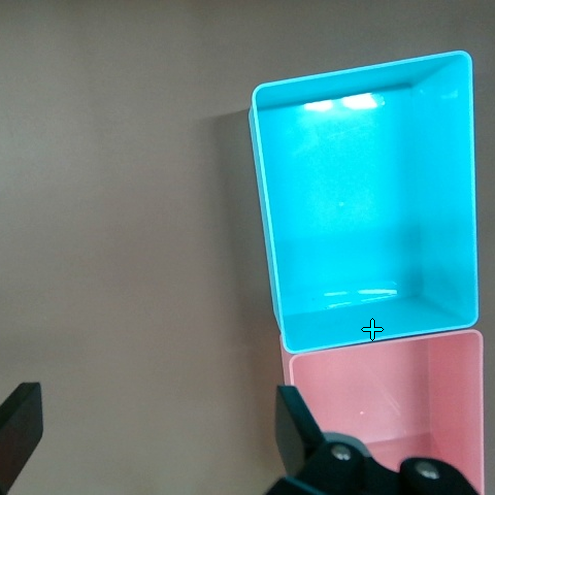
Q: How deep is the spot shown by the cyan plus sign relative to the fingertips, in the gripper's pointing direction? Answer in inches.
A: 12.6
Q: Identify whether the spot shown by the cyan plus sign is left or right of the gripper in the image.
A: right
